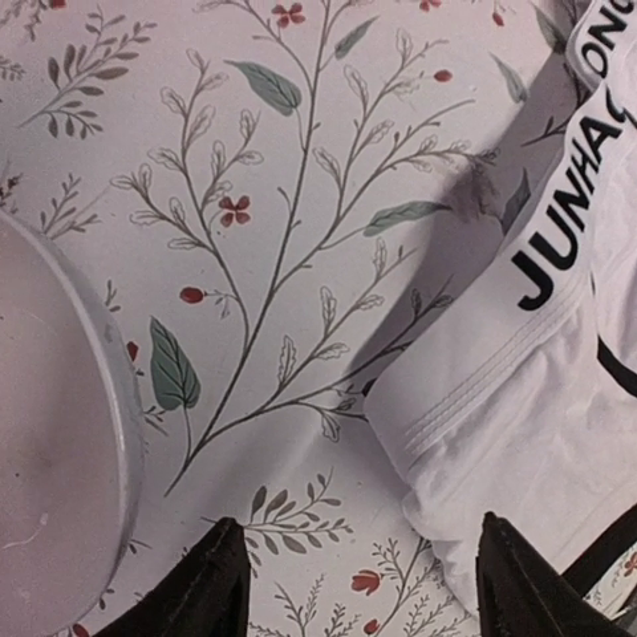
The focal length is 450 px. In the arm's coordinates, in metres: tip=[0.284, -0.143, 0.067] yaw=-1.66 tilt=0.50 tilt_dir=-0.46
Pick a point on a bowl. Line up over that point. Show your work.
Bowl: at (8, 438)
Where the gripper would land: (328, 460)
Gap right in the picture ≈ -0.115 m
Gap up in the picture ≈ 0.009 m
Picture right, in the arm's axes = (cos(yaw), sin(yaw)) = (cos(-1.66), sin(-1.66)) = (-0.089, -0.996)
Picture up, in the arm's axes = (-sin(yaw), cos(yaw)) = (0.996, -0.089)
Move = gap right × picture right + gap up × picture up = -0.115 × (-0.089, -0.996) + 0.009 × (0.996, -0.089) = (0.019, 0.114) m
New position = tip + move = (0.284, -0.143) + (0.019, 0.114) = (0.303, -0.029) m
Length of the move = √(0.019² + 0.114²) = 0.116 m
Lined up already (within 0.02 m)? 0.116 ≥ 0.02, so no
